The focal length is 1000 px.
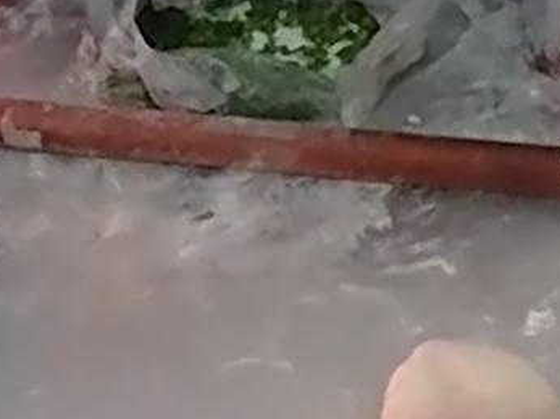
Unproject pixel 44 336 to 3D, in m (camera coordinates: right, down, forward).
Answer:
(-0.130, 0.070, 0.551)

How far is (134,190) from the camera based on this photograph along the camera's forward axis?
23.47 inches

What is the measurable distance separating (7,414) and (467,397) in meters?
0.241

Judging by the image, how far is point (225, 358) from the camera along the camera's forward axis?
545mm

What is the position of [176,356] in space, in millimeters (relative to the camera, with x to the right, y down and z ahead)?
(-56, 80, 546)

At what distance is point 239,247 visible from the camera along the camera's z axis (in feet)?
1.907

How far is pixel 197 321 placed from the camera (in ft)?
1.824

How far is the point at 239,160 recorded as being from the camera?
589 millimetres

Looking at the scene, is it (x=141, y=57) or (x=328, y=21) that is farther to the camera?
(x=328, y=21)

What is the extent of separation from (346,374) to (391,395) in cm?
3.0

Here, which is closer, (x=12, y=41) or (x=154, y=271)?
(x=154, y=271)

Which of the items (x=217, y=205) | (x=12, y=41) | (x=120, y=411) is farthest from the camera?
(x=12, y=41)

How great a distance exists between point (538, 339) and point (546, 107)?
155 mm

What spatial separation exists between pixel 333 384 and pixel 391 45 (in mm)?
198

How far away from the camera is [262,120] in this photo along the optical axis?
593 mm

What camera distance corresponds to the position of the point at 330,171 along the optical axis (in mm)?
585

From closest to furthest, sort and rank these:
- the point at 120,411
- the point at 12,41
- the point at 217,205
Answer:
the point at 120,411 < the point at 217,205 < the point at 12,41

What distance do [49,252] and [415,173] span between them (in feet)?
0.714

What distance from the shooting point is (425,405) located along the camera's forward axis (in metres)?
0.512

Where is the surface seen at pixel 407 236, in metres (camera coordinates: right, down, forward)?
(0.074, 0.015, 0.583)

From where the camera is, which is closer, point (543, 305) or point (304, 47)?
point (543, 305)

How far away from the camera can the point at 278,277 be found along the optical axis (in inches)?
22.46

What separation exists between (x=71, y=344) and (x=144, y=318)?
42 millimetres
